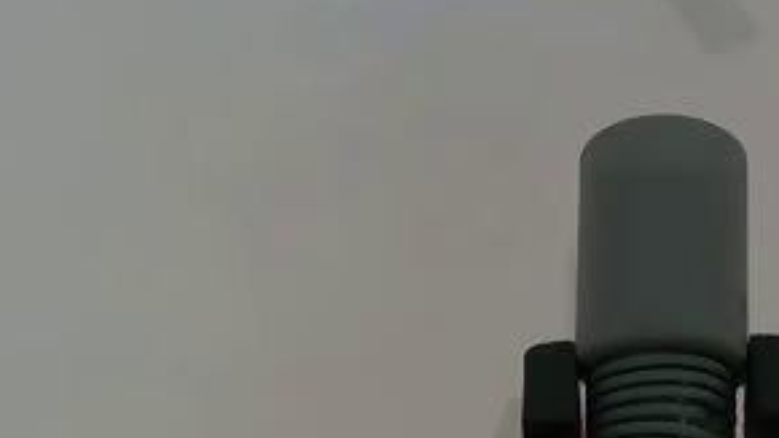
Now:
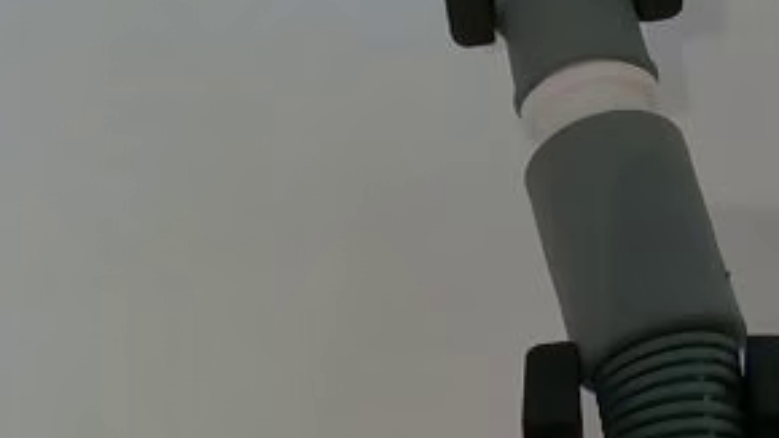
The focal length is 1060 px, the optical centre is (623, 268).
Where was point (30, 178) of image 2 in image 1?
out of view
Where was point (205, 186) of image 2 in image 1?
[158, 160]
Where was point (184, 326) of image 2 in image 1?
[147, 291]
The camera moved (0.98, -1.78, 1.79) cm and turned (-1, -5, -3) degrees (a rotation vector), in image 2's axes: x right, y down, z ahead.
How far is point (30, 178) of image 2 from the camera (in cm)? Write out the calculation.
Same point in image 1: out of view, so can't triangulate
Depth ~ 25.5 cm
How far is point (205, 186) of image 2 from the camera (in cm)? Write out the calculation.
Same point in image 1: (158, 160)
Lens distortion: small
With the camera's turn undone = (158, 160) rotated by (1, 5, 3) degrees = (270, 124)
Parallax in x = 270 - 205 = 65 px
Pixels from centre = 270 - 623 = -353 px
Depth = (focal length * move right - pixels from centre * move ahead) / parallax = (1060 * 0.98 - (-353) * 1.79) / 65 = (1038.8 - (-631.87)) / 65 = 1670.67 / 65 = 25.7 cm
